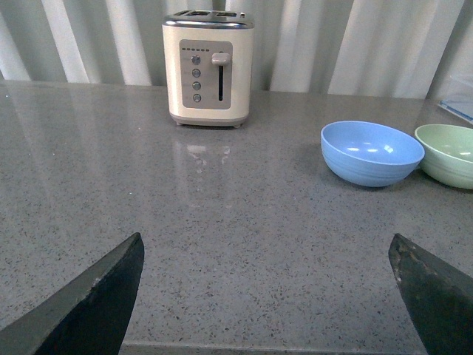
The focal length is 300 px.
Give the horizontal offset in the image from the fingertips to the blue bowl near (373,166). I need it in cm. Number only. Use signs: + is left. -15.5
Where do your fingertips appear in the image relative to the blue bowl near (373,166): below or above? below
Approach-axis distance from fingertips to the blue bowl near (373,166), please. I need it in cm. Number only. 23.5
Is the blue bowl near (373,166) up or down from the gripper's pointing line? down
